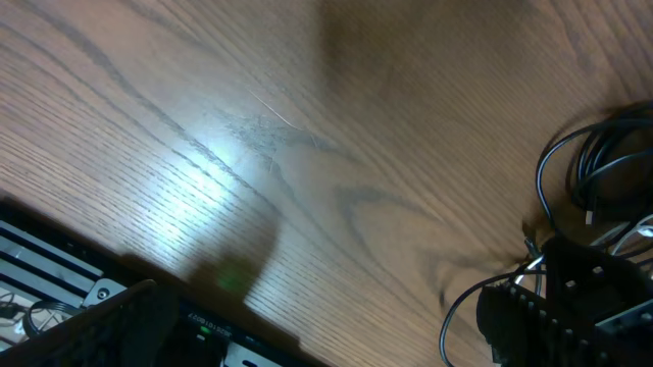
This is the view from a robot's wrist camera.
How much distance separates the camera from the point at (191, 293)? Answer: I'd estimate 12.5 inches.
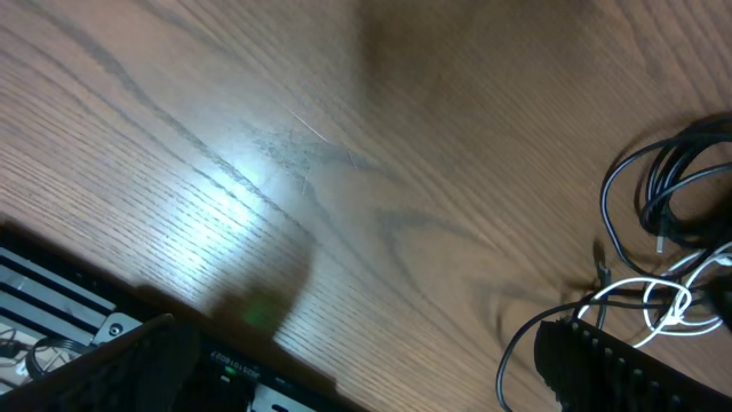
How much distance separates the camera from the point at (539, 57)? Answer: I'd estimate 10.8 inches.
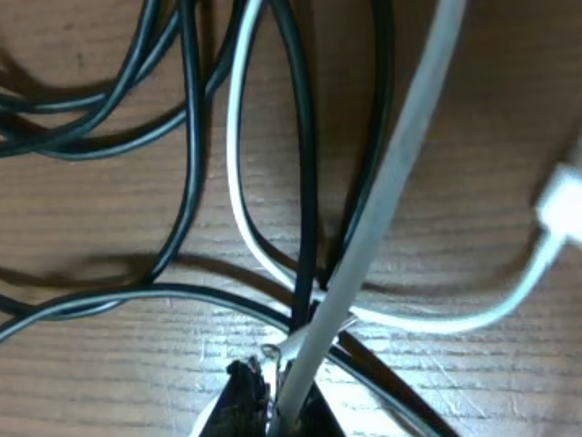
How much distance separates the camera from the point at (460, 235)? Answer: I'd estimate 5.8 inches.
